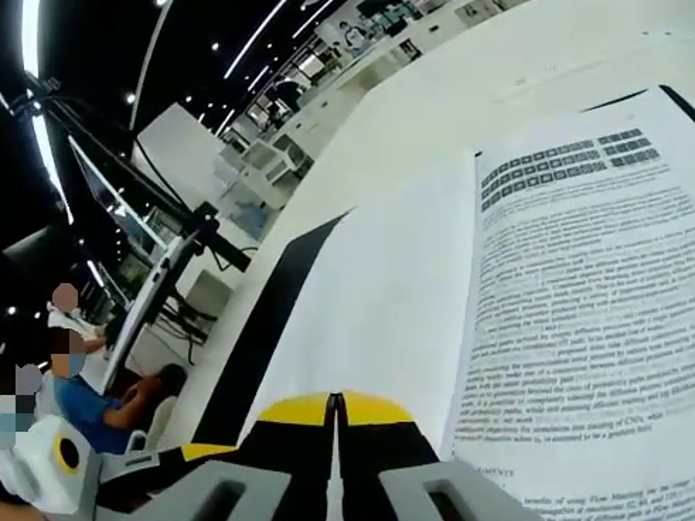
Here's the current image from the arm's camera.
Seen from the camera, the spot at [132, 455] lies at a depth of 6 in.
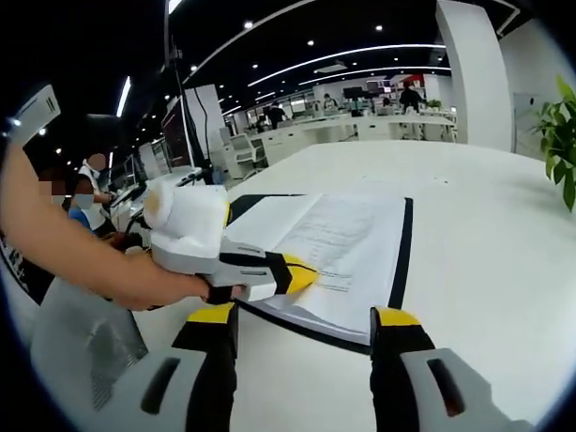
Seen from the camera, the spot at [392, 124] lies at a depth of 83 in.
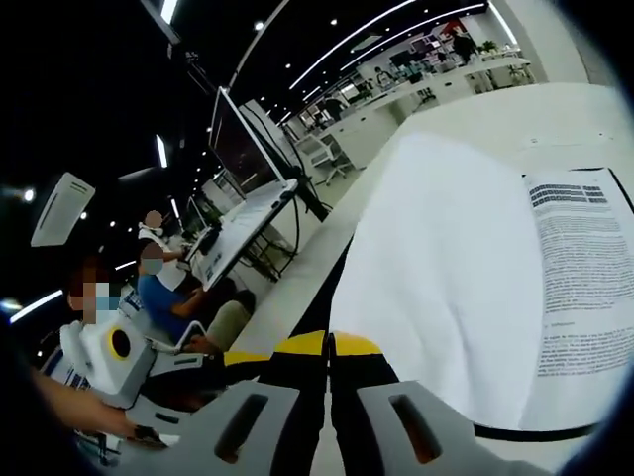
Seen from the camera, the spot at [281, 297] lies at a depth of 15 in.
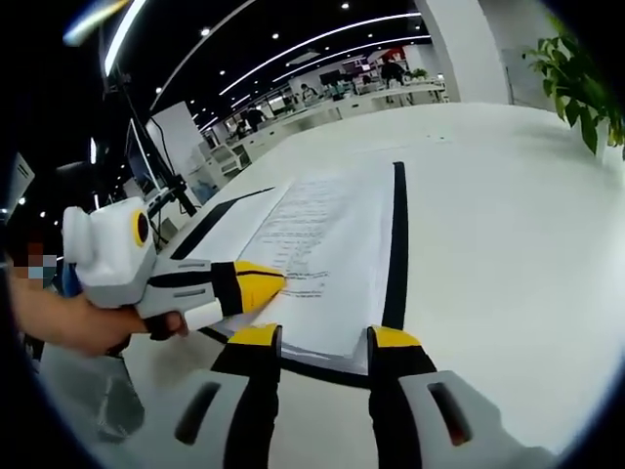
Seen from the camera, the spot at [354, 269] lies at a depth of 7 in.
